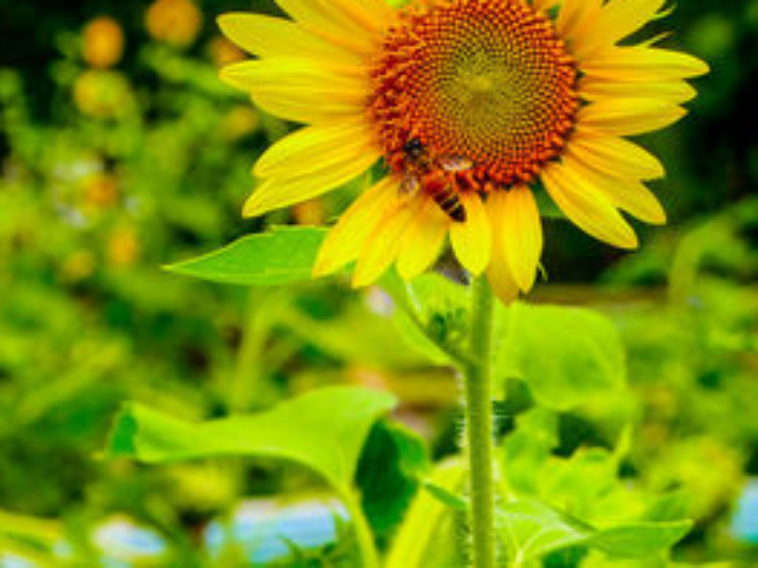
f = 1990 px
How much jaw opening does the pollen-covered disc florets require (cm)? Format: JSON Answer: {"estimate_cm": 3.9}
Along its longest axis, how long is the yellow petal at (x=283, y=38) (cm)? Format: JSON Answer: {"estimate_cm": 2.7}
